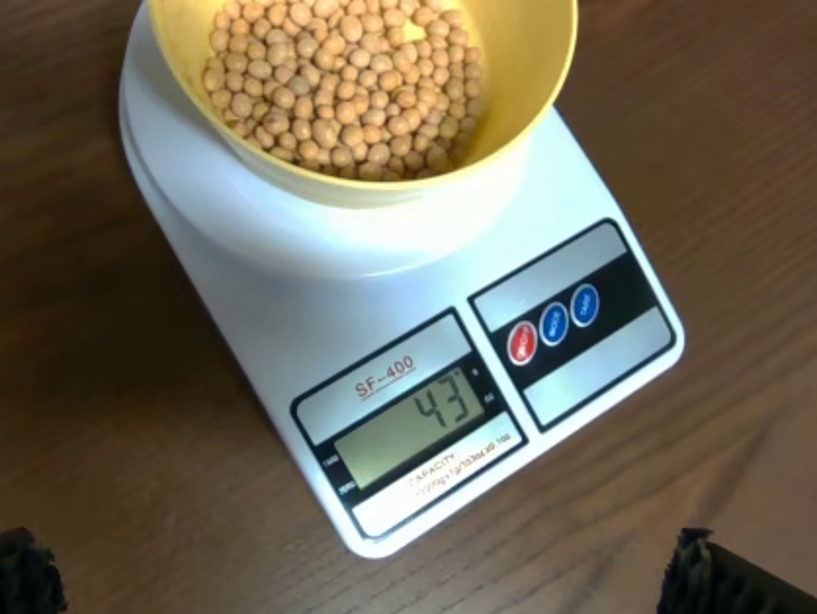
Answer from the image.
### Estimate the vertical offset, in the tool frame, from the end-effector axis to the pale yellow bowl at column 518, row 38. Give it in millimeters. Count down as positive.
-74

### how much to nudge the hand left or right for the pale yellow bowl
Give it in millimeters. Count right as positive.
49

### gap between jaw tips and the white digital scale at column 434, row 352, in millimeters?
133

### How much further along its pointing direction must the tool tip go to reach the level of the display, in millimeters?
115

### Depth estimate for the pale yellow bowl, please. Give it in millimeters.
201

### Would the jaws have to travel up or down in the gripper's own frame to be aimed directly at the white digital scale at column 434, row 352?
down

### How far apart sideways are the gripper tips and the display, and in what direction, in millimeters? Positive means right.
19

